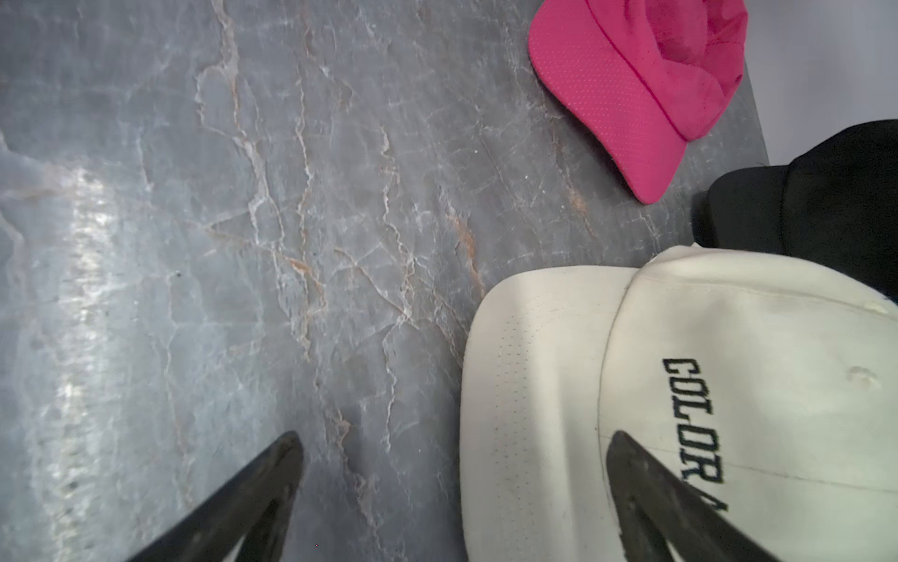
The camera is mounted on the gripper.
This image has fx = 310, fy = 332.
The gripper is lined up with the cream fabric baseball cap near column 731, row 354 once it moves 0.12 metres to the right and 0.00 metres up.
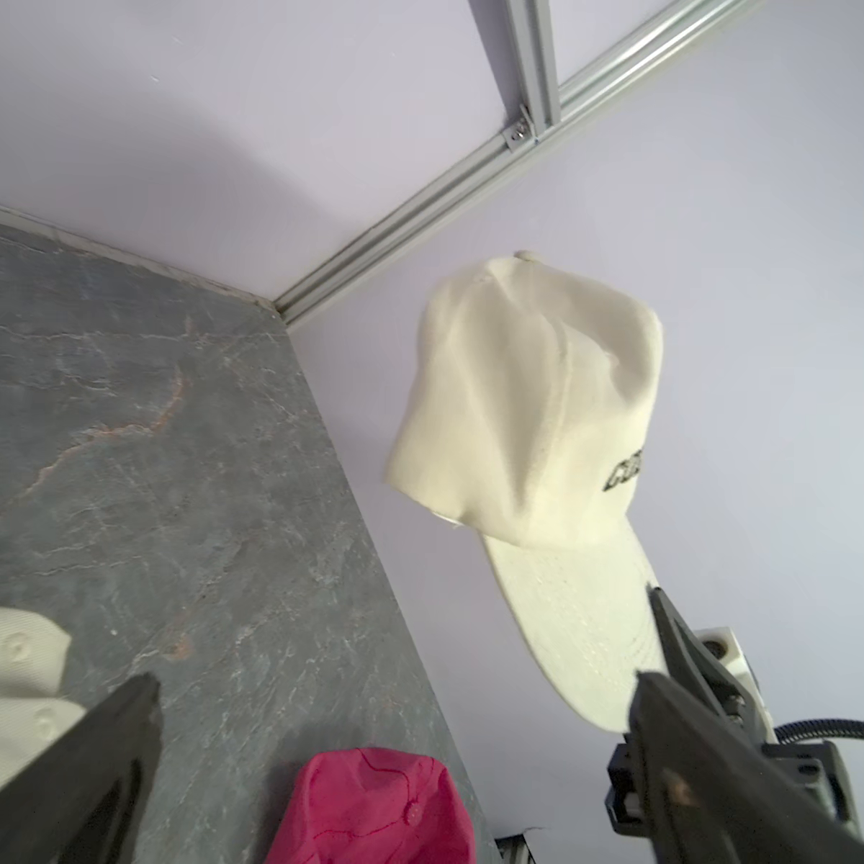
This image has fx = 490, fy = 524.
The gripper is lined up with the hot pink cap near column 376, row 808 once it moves 0.01 metres to the left and 0.30 metres down.
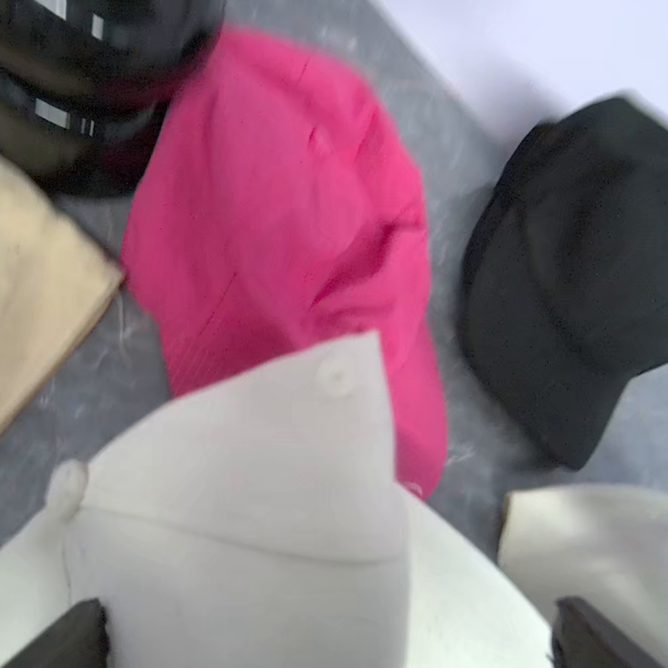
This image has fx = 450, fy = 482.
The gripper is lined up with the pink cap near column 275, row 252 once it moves 0.02 metres to the left and 0.03 metres up.
